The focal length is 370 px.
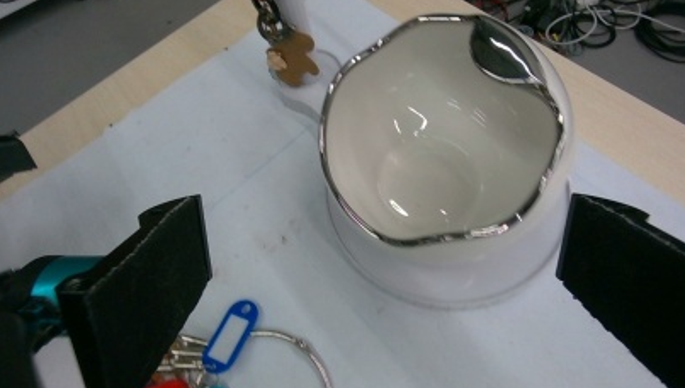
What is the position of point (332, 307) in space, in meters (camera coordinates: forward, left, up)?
(0.245, 0.007, -0.075)

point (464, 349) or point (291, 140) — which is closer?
point (464, 349)

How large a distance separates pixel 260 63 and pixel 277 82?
42 millimetres

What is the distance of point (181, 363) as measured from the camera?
0.23 m

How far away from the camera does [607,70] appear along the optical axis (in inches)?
41.55

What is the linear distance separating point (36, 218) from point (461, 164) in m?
0.34

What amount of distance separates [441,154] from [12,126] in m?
1.48

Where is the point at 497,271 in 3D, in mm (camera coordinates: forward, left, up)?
(229, -96, -48)

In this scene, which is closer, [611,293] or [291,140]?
[611,293]

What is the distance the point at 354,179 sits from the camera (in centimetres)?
23.1

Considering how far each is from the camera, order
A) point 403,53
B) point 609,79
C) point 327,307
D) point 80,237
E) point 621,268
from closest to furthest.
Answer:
point 621,268 < point 403,53 < point 327,307 < point 80,237 < point 609,79

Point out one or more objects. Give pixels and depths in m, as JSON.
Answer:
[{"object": "empty bowl", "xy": [442, 160], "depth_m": 0.249}]

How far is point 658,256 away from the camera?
0.07 m

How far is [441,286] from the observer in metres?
0.23

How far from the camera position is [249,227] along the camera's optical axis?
0.28 m

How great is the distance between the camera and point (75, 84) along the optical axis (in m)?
1.23

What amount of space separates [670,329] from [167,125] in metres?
0.35

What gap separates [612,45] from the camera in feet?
3.57
